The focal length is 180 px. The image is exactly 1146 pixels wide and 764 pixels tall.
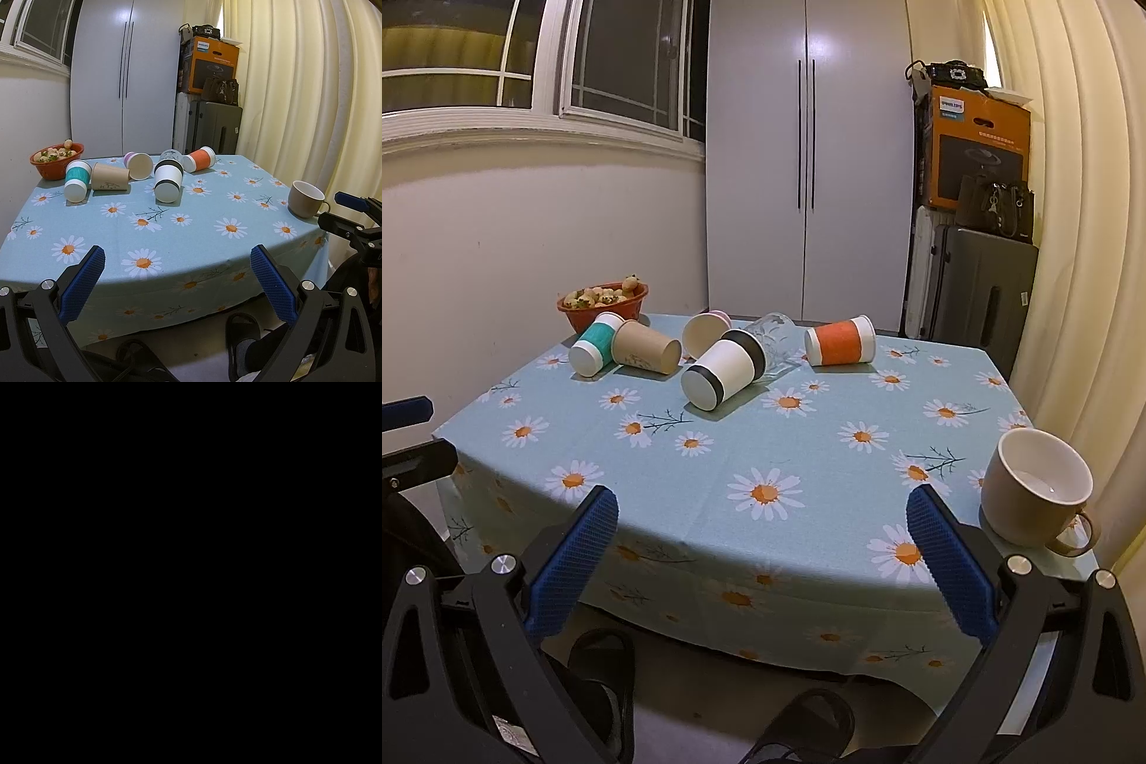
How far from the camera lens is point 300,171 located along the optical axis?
977mm

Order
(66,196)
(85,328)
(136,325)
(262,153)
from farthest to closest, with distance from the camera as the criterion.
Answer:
(262,153) → (66,196) → (136,325) → (85,328)

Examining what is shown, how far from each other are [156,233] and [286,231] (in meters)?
0.280

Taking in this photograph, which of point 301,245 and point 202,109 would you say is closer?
point 301,245

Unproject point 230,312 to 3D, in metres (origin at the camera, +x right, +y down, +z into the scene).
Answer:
(0.159, 0.454, 0.562)

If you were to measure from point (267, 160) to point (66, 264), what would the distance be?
132.8 centimetres

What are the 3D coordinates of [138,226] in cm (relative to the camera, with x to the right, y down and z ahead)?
(-9.6, 6.6, 32.3)

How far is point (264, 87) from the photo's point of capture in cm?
113.3

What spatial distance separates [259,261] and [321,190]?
98.6 centimetres

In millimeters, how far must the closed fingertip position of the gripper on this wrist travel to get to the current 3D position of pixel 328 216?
149

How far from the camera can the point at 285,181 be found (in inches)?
44.20

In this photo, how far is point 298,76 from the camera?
0.817 meters

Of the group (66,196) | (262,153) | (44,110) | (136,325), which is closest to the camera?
(136,325)

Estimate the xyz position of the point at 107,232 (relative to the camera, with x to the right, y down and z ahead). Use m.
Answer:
(-0.149, 0.074, 0.295)

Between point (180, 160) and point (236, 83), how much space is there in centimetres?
121.4

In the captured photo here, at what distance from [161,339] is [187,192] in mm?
491

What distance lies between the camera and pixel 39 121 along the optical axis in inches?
29.68

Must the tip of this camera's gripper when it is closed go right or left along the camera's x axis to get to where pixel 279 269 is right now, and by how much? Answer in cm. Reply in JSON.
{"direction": "right", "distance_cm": 5.5}

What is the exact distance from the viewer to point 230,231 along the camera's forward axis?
343 millimetres

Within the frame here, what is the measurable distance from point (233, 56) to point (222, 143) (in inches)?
33.37

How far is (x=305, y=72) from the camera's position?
76.3cm

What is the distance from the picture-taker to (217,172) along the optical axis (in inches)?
23.27

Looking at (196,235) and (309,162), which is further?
(309,162)

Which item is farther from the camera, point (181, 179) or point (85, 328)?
point (181, 179)

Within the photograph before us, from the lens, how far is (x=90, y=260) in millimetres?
81

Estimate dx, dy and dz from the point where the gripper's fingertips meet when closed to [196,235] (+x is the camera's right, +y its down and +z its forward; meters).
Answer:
(0.021, 0.042, 0.193)

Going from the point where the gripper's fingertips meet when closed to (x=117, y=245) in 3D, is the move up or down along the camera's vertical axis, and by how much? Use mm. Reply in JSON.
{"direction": "down", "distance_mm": 52}
